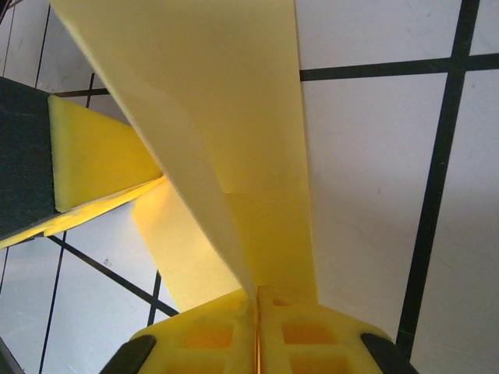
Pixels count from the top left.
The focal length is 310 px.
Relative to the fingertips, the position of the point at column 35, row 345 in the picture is lower.
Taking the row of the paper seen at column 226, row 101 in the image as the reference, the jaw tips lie below it.
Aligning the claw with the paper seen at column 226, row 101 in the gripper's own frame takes 1.0 centimeters left and 5.2 centimeters up.
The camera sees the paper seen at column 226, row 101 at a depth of 10.8 centimeters.
